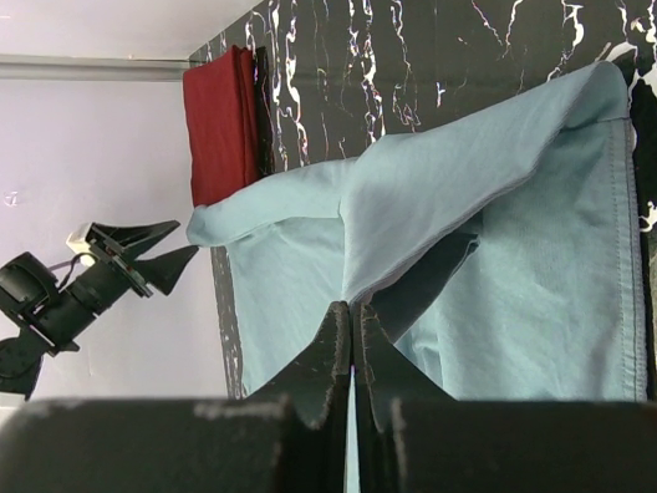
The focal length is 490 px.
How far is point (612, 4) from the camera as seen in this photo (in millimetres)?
212

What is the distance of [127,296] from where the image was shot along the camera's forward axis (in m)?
0.850

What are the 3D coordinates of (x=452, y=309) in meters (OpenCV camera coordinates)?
(0.083, 0.042, 0.322)

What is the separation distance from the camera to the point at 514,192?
26.6 centimetres

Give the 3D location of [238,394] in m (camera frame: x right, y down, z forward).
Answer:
(-0.156, 0.257, 0.860)

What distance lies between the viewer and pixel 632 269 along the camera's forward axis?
0.721 feet

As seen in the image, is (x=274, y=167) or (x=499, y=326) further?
(x=274, y=167)

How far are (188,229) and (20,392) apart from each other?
27.9 centimetres

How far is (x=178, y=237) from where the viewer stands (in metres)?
0.891

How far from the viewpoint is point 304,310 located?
1.831 feet

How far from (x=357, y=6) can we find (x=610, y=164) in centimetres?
24.7

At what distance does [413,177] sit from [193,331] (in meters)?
0.748

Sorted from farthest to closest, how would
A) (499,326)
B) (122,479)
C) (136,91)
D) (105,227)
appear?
(136,91) → (105,227) → (499,326) → (122,479)

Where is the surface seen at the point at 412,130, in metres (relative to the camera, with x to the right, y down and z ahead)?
(0.061, -0.083, 0.347)

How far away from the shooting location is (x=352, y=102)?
0.409m

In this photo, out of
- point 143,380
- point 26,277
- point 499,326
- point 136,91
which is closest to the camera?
point 499,326

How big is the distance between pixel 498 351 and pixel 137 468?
29.9cm

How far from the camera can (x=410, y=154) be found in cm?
26.1

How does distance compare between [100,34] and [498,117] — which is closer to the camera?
[498,117]

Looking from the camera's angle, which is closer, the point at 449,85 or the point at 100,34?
the point at 449,85

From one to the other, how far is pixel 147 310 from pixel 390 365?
0.845 m

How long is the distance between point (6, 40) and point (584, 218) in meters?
0.693

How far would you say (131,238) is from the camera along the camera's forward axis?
2.205ft
